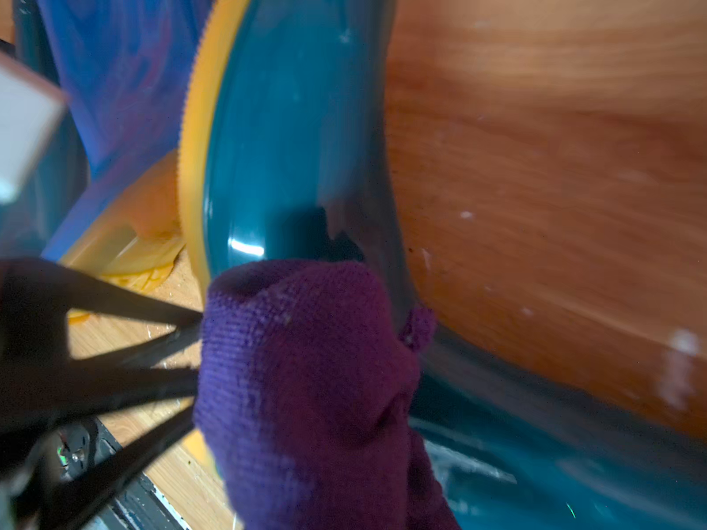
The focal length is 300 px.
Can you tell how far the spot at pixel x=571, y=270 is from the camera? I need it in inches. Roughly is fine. About 5 inches.
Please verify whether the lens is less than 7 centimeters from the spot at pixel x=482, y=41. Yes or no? No.
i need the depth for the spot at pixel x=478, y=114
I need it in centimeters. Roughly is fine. About 14 centimeters.
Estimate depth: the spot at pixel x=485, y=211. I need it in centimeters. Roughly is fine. About 14 centimeters.
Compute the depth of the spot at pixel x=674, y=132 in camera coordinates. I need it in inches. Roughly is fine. About 5 inches.
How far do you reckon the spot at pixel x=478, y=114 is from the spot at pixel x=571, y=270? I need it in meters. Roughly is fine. About 0.07 meters.
